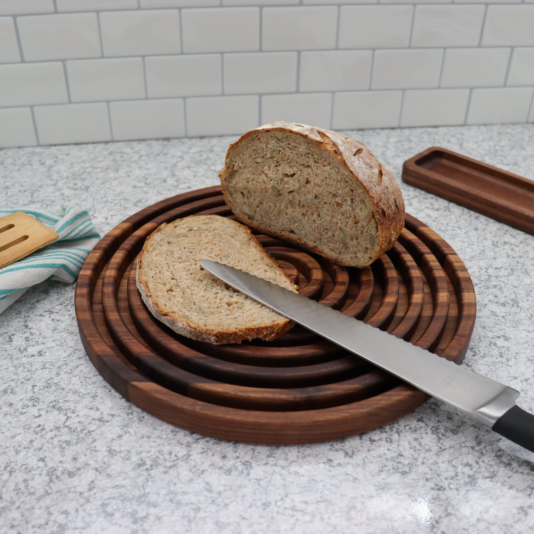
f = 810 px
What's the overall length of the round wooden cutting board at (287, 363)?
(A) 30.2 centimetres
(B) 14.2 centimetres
A
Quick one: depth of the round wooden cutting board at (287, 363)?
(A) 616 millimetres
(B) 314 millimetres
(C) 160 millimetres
A
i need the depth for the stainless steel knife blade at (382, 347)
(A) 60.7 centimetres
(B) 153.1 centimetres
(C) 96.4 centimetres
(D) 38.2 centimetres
A
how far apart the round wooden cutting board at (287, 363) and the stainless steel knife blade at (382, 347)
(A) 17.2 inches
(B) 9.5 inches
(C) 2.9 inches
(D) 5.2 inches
C
